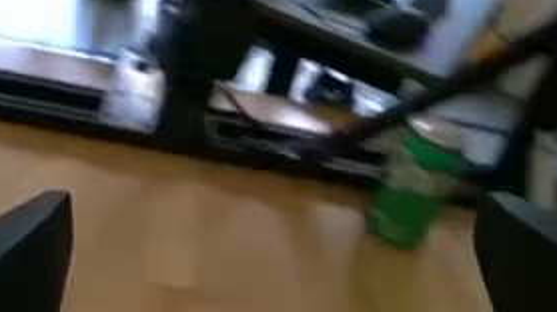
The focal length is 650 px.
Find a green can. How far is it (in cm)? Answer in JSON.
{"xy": [425, 167], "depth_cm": 57.6}
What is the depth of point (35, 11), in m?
2.98
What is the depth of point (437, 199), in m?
0.59
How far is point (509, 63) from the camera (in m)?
0.64
